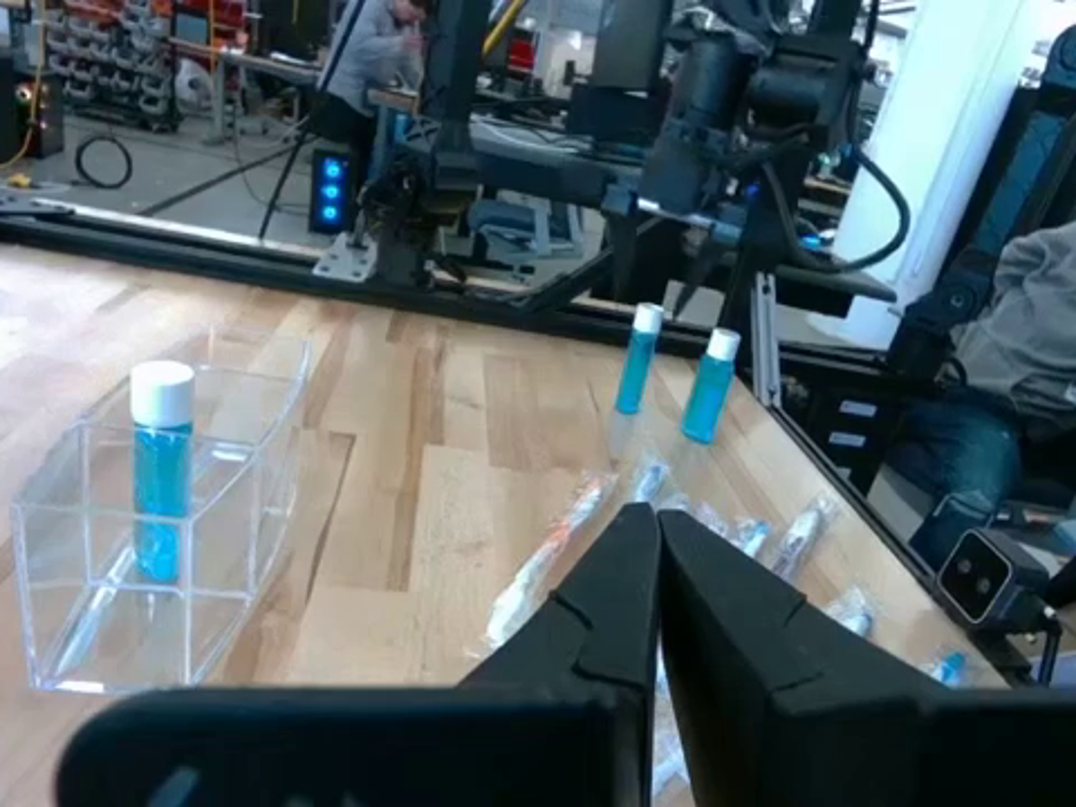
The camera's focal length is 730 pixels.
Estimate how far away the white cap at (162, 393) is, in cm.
30.3
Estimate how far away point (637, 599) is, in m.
0.075
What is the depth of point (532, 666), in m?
0.061
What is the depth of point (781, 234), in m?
0.765
